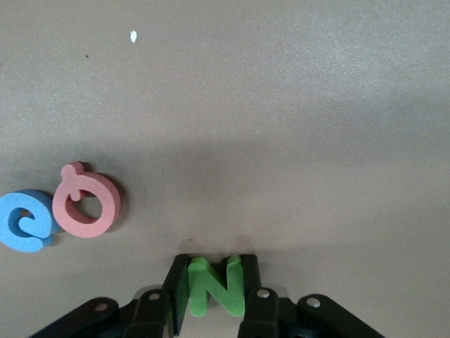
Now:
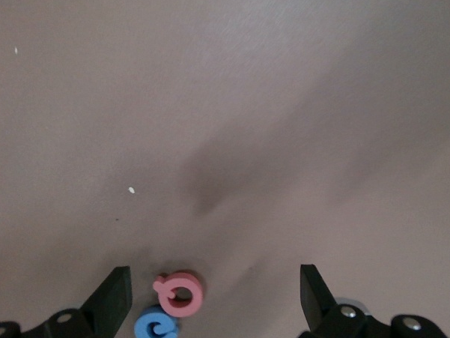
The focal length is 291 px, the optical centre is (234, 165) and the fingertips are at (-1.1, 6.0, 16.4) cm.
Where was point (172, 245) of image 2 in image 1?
[126, 140]
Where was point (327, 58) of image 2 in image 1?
out of view
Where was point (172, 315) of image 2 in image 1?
[57, 220]
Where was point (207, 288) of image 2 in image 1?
[124, 221]
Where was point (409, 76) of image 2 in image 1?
out of view
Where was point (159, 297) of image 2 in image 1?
[59, 186]
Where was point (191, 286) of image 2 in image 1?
[107, 204]
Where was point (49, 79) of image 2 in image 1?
out of view
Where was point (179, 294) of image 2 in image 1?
[85, 202]
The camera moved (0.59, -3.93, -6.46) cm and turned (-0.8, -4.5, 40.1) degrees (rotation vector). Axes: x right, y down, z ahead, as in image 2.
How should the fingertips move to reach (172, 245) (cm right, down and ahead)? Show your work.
Same point in image 1: (126, 140)
Lens distortion: small
Corrected for the turn = (126, 140) rotated by (0.8, 4.5, -40.1) degrees = (157, 203)
Disparity in y = 203 - 245 = -42 px
Pixels from centre = 203 - 165 = 38 px
Depth = (focal length * move down - pixels from centre * move ahead) / disparity = (291 * (-3.93) - 38 * (-6.46)) / (-42) = (-1143.63 - (-245.48)) / (-42) = -898.15 / (-42) = 21.4 cm
Right of the camera = (x - centre x) * depth / focal length = (172 - 234) * 21.4 / 291 = -4.6 cm
Down from the camera = (y - centre y) * depth / focal length = (245 - 165) * 21.4 / 291 = 5.9 cm
Offset = (right, down, depth) - fingertips = (-4.6, 5.9, 21.4) - (-1.1, 6.0, 16.4) = (-3.5, -0.1, 5.0) cm
Between the fingers? no
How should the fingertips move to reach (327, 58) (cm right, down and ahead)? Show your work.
Same point in image 1: out of view, so can't triangulate
Estimated depth: about 19.7 cm
Right of the camera = (x - centre x) * depth / focal length = (327 - 234) * 19.7 / 291 = 6.3 cm
Down from the camera = (y - centre y) * depth / focal length = (58 - 165) * 19.7 / 291 = -7.2 cm
Offset = (right, down, depth) - fingertips = (6.3, -7.2, 19.7) - (-1.1, 6.0, 16.4) = (7.4, -13.2, 3.3) cm
Between the fingers? no
